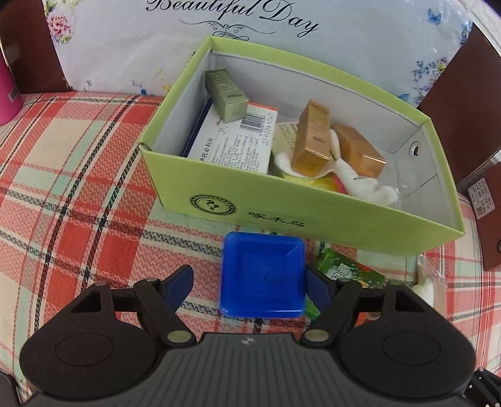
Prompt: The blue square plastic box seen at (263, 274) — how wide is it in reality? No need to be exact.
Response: Best guess: 0.05 metres.

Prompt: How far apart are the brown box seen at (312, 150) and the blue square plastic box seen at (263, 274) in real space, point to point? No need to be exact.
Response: Roughly 0.11 metres.

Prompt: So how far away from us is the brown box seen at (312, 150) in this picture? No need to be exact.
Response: About 0.18 metres.

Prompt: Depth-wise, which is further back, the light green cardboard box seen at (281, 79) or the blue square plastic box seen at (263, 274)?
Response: The light green cardboard box, it's more distant.

